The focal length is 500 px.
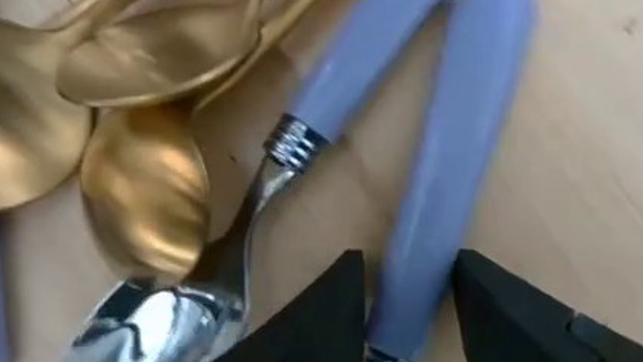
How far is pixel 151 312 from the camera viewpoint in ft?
0.32

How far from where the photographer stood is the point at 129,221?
97 mm

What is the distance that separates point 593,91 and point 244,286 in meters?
0.08

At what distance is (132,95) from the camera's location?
94 mm

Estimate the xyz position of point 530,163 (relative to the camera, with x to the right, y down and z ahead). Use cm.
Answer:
(4.3, -0.4, 9.9)

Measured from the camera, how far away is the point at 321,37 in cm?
10.6

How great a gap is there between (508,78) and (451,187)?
0.94 inches

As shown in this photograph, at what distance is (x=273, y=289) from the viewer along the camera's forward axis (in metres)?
0.10

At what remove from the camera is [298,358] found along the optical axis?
6.2cm

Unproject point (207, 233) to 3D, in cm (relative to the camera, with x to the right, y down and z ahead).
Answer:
(-2.2, 1.0, 9.9)

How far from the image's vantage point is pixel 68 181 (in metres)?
0.11

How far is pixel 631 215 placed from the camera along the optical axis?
0.10 metres

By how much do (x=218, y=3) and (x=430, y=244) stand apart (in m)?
0.07

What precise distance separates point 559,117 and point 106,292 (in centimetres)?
10.1

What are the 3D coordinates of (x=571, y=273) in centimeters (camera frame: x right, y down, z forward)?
(5.1, 1.9, 9.7)

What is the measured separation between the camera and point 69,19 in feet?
0.35

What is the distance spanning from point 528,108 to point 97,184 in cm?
8.6

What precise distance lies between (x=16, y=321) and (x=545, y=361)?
0.11 meters
